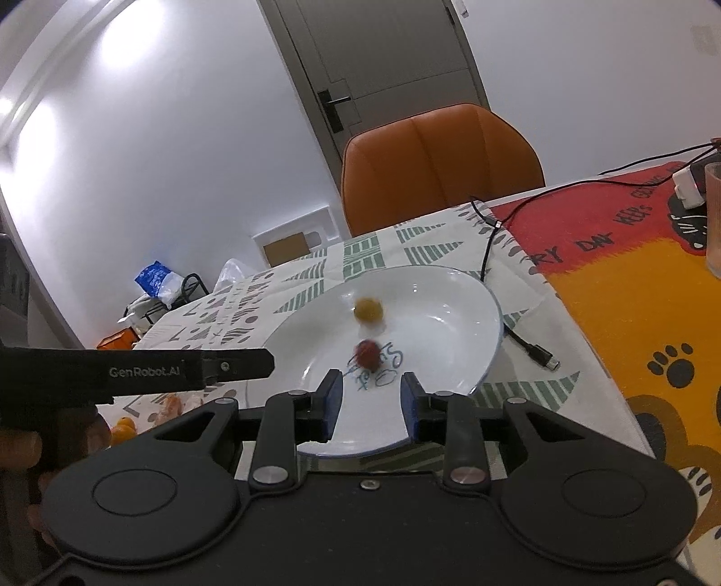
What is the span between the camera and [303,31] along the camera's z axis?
1.24m

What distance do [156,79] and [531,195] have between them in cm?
195.5

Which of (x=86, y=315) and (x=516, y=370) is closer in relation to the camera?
(x=516, y=370)

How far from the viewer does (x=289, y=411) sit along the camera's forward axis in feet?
0.27

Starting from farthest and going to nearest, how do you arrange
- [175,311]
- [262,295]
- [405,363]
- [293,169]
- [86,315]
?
1. [86,315]
2. [293,169]
3. [175,311]
4. [262,295]
5. [405,363]

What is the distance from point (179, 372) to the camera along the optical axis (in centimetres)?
12.6

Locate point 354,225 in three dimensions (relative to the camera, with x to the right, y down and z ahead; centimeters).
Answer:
(-3.3, -15.2, 70.2)

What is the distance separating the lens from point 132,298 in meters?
1.95

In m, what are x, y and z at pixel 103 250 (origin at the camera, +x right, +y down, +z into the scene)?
(-1.843, -0.322, 1.771)

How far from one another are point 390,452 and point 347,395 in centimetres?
6.6

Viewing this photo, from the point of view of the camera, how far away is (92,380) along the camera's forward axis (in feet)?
0.32

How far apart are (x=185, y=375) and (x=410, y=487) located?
0.12 meters

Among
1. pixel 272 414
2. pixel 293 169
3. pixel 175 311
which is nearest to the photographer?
pixel 272 414

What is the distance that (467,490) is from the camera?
52mm

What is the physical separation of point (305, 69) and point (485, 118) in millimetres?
1122

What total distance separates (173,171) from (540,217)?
1.88m

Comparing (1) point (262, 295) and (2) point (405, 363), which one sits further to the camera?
(1) point (262, 295)

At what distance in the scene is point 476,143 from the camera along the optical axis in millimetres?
709

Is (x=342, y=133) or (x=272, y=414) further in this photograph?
(x=342, y=133)

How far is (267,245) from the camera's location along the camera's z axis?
1755 mm

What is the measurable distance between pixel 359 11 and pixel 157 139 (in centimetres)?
128.1

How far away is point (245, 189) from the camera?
164.9 centimetres

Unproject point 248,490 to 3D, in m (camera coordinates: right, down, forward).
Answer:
(-0.022, 0.036, 0.052)
